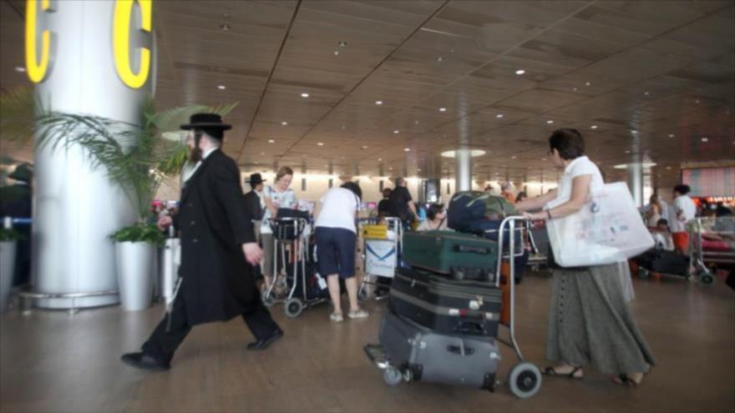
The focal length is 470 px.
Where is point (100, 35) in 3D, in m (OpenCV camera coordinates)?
(-2.86, -1.83, 5.01)

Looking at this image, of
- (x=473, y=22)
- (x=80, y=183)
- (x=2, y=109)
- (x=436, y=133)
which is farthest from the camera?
(x=436, y=133)

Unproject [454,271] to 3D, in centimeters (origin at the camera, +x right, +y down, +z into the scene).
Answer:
(48, 36, 255)

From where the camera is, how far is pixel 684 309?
5453 millimetres

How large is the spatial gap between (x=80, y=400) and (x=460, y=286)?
7.06 feet

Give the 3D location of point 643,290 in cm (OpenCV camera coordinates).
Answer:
(407, 124, 688)

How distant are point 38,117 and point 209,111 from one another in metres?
1.45

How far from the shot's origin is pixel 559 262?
2857 millimetres

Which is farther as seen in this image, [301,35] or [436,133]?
[436,133]

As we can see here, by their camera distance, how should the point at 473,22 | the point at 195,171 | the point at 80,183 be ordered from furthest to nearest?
the point at 473,22 → the point at 80,183 → the point at 195,171

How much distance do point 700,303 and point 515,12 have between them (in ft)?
17.0

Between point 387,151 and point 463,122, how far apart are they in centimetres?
769

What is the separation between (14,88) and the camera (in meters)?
3.00

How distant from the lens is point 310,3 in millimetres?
7586

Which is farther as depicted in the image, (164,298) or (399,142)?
(399,142)

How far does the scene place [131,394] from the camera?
262 centimetres

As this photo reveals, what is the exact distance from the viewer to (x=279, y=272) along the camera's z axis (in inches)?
232

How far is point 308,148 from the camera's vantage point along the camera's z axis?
2309 centimetres

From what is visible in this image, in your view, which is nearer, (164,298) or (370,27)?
(164,298)

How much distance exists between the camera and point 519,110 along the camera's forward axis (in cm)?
1495

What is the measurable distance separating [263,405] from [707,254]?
948 centimetres

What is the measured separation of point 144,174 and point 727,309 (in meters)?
6.78

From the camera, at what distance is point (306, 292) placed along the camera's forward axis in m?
5.29
